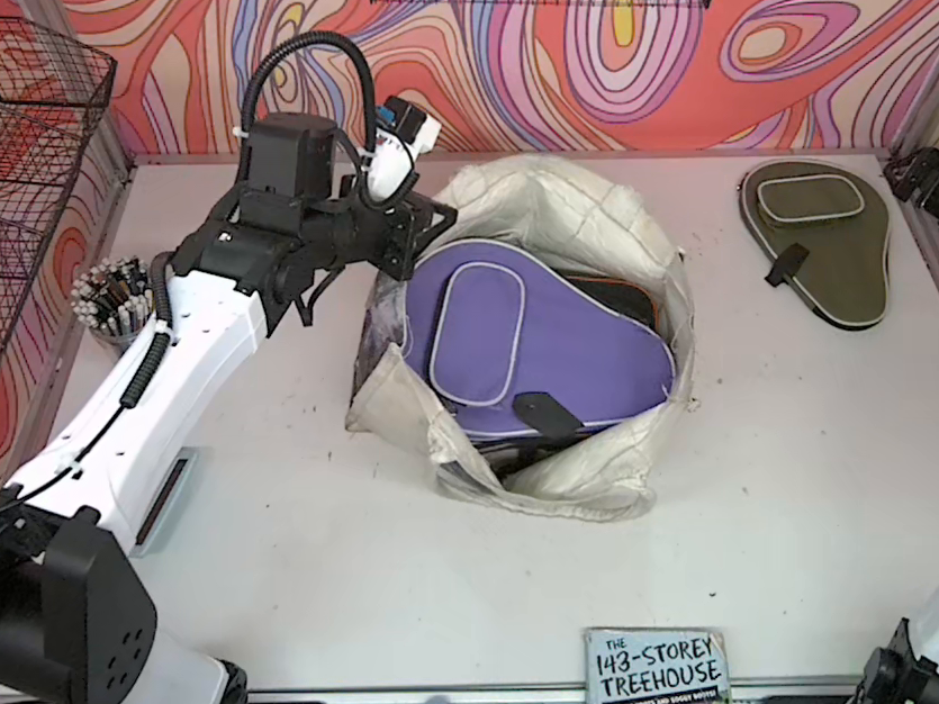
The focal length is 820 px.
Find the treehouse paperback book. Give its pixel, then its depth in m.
(671, 687), 0.758 m
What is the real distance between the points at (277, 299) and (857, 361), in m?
0.765
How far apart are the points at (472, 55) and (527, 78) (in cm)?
8.6
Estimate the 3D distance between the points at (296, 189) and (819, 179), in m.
0.829
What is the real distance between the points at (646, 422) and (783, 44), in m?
0.640
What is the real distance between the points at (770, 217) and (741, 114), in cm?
18.1
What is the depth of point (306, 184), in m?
0.622
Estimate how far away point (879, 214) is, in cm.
112.8
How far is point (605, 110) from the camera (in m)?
1.210
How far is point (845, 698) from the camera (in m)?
0.773
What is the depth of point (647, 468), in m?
0.692
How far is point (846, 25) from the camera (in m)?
1.108
